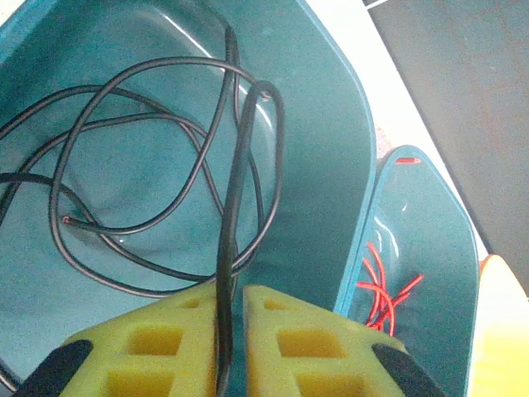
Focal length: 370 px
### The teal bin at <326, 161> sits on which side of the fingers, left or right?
right

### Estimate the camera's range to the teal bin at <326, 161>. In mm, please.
about 212 mm

